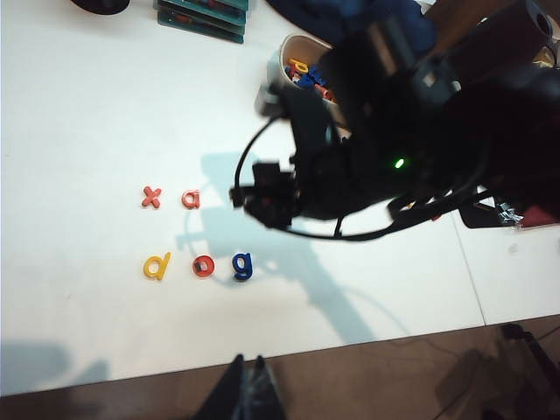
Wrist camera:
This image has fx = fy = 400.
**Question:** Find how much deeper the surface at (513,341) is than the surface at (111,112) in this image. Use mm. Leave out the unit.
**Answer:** 1149

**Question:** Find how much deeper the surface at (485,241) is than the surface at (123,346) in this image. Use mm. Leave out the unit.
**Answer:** 288

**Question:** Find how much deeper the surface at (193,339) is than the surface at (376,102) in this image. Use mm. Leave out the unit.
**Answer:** 187

